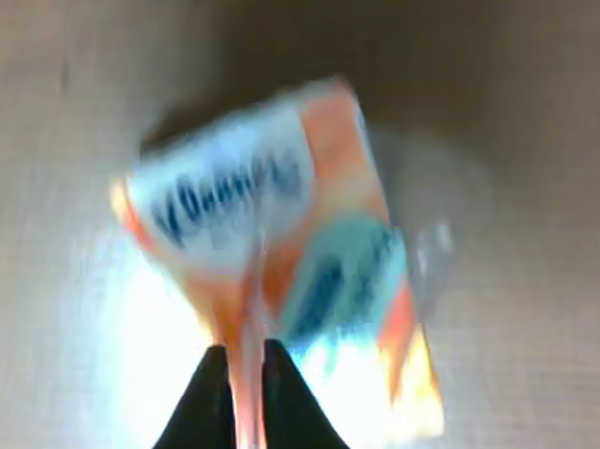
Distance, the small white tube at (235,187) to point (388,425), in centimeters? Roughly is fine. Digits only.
not in view

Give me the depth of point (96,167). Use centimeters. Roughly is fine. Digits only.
12

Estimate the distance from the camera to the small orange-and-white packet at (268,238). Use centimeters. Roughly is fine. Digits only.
10

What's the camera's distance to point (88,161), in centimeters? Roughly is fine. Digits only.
12

